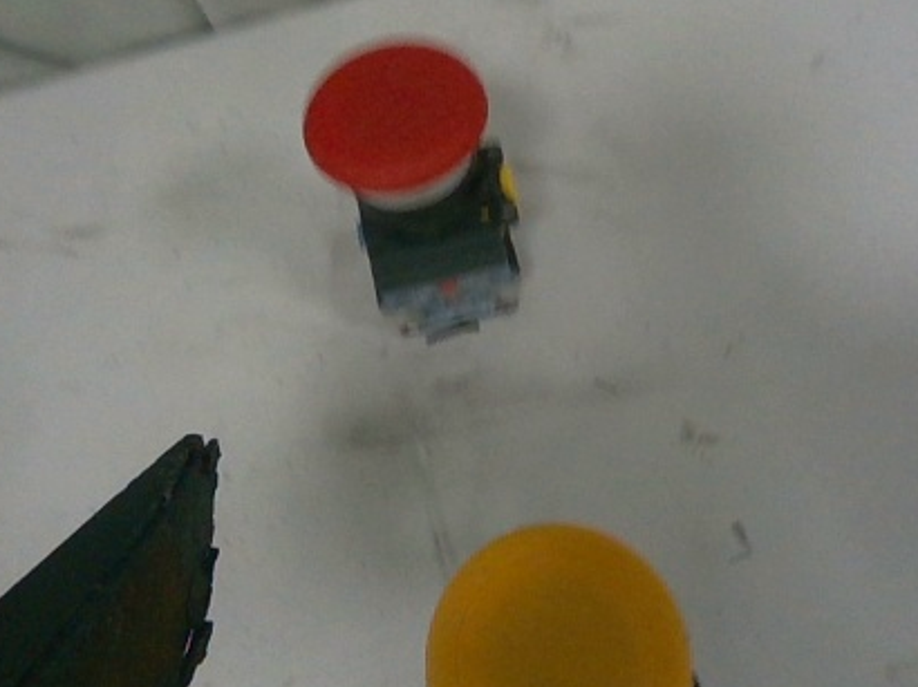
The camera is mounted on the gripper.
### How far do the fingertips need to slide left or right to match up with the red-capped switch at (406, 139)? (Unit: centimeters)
For the fingers to line up with the red-capped switch at (406, 139), the hand should shift 2.1 cm left.

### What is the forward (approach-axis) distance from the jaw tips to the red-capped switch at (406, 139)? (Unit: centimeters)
Along where the gripper points, the separation between its tips and the red-capped switch at (406, 139) is 8.6 cm.

